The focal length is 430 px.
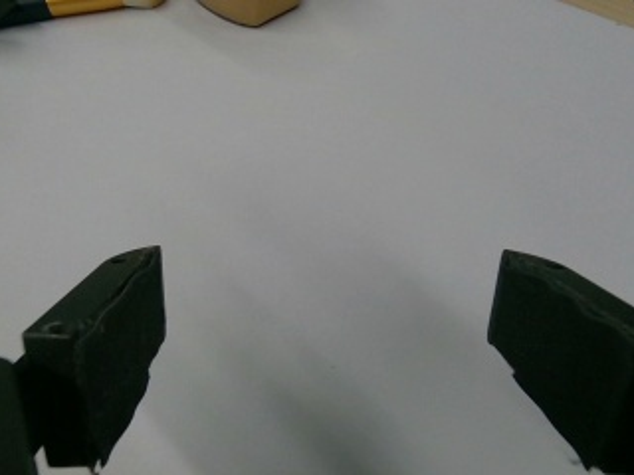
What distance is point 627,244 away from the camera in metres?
0.201

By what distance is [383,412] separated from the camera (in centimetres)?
15.3

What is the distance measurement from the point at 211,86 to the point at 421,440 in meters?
0.207

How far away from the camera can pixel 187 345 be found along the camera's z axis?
0.160 m

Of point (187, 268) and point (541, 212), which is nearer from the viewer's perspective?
point (187, 268)

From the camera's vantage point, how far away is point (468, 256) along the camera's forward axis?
19.2 centimetres

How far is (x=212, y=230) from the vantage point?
190 mm

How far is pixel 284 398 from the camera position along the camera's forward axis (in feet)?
0.500

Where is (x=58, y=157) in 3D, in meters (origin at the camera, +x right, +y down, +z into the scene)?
(-0.131, -0.041, 0.208)

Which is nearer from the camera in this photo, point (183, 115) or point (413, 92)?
point (183, 115)

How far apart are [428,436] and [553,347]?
83 millimetres

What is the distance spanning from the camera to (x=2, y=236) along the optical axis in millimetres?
181

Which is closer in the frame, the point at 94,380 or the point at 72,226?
the point at 94,380

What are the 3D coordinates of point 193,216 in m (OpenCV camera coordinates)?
(-0.057, -0.009, 0.193)

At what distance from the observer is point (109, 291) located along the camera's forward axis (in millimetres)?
73

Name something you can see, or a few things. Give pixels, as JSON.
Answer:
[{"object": "tan cup", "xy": [248, 10]}]

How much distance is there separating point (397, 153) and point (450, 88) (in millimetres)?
66

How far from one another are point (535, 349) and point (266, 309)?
0.105m
